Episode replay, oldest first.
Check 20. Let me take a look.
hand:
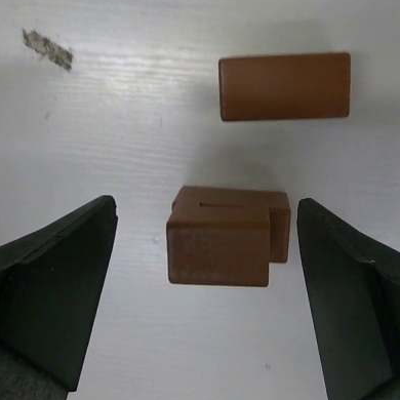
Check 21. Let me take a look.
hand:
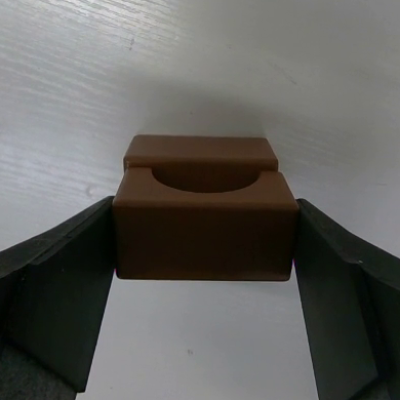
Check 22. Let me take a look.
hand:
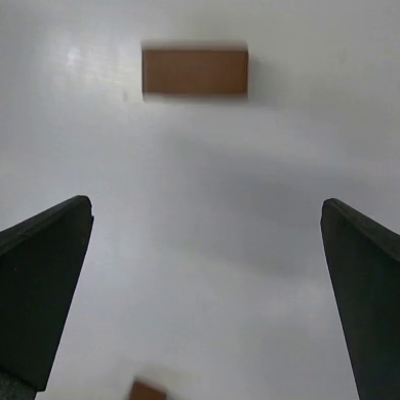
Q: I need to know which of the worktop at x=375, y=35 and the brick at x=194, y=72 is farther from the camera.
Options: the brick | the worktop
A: the worktop
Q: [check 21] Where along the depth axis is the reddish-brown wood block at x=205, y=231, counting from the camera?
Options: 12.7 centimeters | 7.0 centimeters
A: 12.7 centimeters
